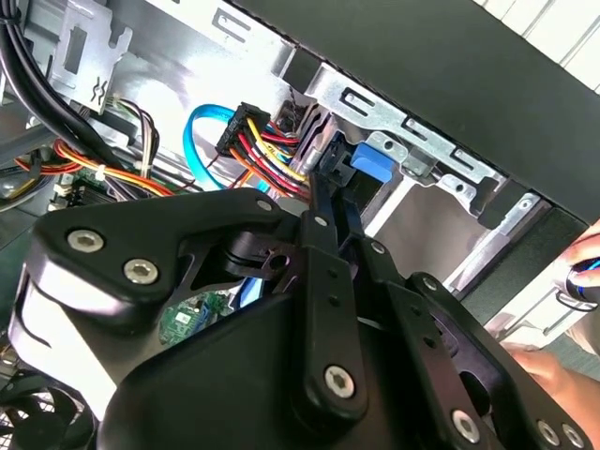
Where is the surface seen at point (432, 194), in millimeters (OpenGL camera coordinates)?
(88, 19, -245)

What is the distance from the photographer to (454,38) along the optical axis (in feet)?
0.365

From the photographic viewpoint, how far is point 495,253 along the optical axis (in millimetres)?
153

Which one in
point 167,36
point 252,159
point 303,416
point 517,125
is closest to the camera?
point 303,416

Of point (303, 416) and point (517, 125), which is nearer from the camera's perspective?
point (303, 416)

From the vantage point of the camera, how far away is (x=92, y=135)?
207 millimetres

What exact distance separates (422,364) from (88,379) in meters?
0.064

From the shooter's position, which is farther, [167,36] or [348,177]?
[167,36]

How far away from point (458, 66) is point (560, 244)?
84 millimetres

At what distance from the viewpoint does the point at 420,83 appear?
0.386ft

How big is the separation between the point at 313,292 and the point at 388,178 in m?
0.080

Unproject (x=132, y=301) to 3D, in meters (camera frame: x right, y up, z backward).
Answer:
(-0.029, -0.014, -0.065)

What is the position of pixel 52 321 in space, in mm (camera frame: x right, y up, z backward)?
(-46, -18, -69)

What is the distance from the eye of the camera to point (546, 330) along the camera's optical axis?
0.398m

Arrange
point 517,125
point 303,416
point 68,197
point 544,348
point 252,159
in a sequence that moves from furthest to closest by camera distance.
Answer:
point 544,348 → point 68,197 → point 252,159 → point 517,125 → point 303,416

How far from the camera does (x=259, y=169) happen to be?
157 mm

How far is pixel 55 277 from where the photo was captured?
0.214 ft

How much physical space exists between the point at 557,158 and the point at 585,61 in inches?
8.61

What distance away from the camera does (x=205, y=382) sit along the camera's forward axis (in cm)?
6.0

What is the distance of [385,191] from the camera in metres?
0.161

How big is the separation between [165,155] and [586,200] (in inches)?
11.09

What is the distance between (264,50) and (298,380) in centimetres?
9.8

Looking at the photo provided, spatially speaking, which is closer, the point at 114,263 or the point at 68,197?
the point at 114,263
